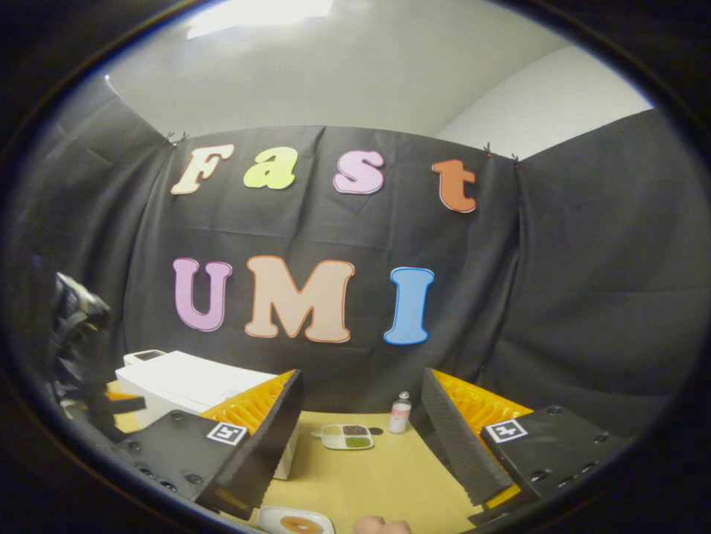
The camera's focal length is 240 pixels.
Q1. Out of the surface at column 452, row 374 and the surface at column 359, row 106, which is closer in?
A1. The surface at column 452, row 374 is closest.

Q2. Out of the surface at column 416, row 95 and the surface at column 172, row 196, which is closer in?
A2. The surface at column 172, row 196 is closest.

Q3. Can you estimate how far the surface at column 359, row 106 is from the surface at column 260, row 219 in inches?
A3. About 64.7 inches, straight-line.

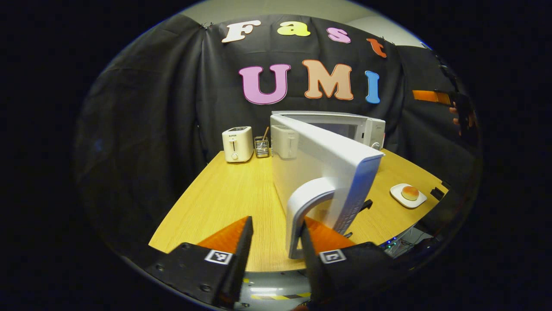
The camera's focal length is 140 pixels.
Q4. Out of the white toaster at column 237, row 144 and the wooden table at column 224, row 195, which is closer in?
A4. The wooden table is closest.

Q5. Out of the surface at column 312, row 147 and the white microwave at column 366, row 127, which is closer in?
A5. The surface at column 312, row 147 is closest.

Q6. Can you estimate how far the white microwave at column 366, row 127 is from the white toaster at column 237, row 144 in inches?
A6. About 20.3 inches, straight-line.

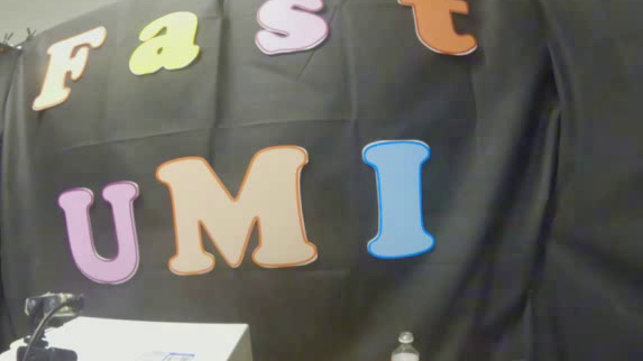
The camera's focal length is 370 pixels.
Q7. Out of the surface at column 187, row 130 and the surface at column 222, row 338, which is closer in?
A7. The surface at column 222, row 338 is closest.

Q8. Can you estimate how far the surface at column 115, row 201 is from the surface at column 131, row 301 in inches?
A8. About 12.0 inches, straight-line.

